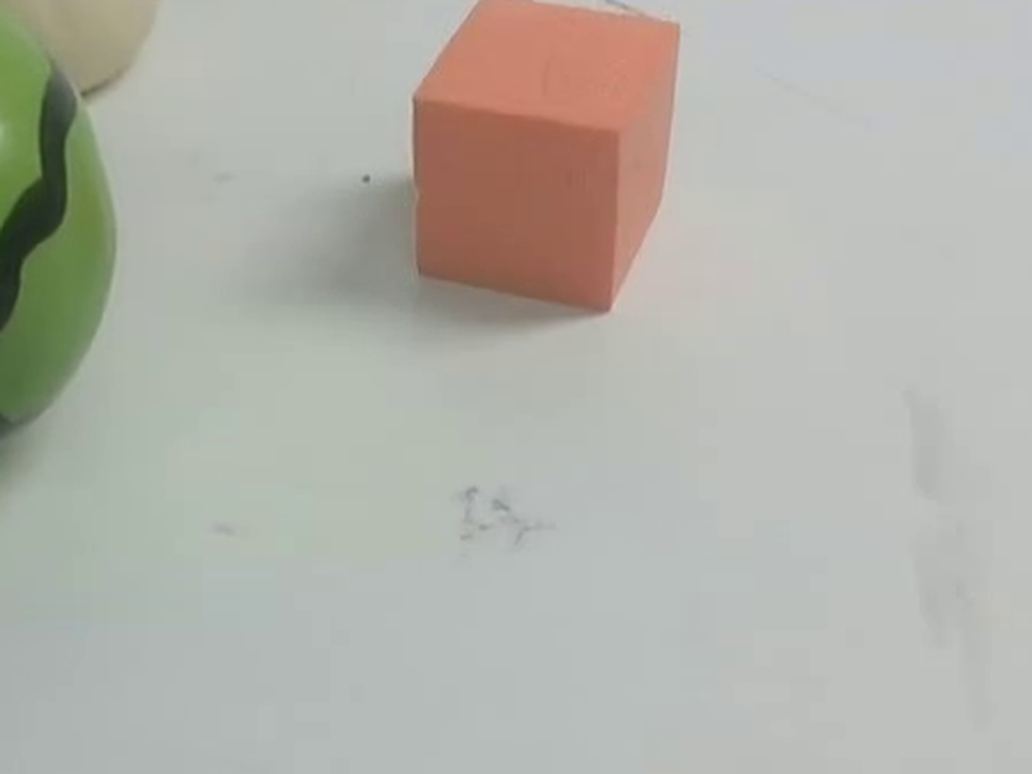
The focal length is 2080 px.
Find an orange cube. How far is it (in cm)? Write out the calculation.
Position in the image: (543, 99)
Endpoints: (514, 293), (562, 5)
Span in pixels = √((562 - 514)² + (293 - 5)²) = 292 px
True span ≈ 4.7 cm
Depth = focal length · true span / span in pixels = 2080 · 4.7 / 292 = 33.5 cm
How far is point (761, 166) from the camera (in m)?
0.36
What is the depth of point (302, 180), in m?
0.37
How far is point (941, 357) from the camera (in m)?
0.32
